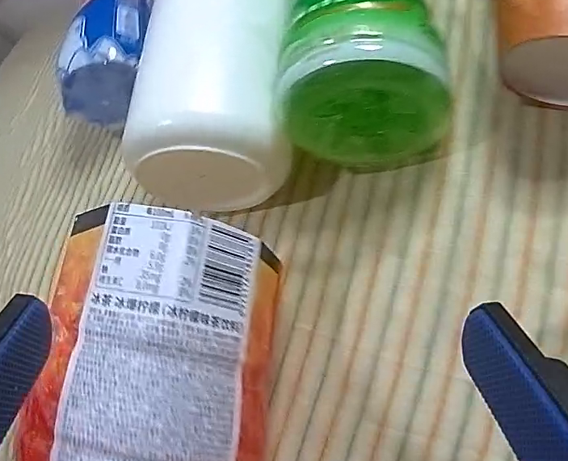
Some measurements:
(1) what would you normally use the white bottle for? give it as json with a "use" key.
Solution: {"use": "holding liquid or other contents"}
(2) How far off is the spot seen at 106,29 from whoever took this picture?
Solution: 25.9 cm
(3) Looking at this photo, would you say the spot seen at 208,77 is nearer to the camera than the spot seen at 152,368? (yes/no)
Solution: no
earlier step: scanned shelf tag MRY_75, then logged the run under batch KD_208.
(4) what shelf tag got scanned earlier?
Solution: MRY_75
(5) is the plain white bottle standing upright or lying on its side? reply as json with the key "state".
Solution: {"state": "lying on its side"}
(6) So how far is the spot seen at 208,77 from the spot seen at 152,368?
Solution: 10.8 cm
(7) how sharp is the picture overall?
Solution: a bit soft and grainy
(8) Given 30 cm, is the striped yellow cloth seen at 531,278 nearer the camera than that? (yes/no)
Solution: yes
